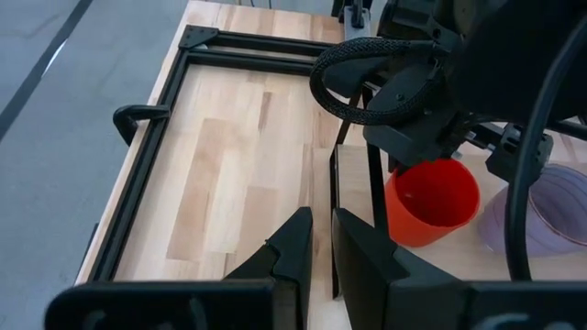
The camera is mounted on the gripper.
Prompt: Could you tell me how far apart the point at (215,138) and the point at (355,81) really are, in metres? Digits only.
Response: 0.270

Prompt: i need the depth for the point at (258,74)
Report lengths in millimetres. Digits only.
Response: 536

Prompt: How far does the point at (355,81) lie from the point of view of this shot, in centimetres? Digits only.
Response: 26.4

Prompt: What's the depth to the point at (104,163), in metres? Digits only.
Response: 1.369

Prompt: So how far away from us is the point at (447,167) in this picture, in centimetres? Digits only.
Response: 32.0

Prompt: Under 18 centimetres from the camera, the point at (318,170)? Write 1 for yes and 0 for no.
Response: 0

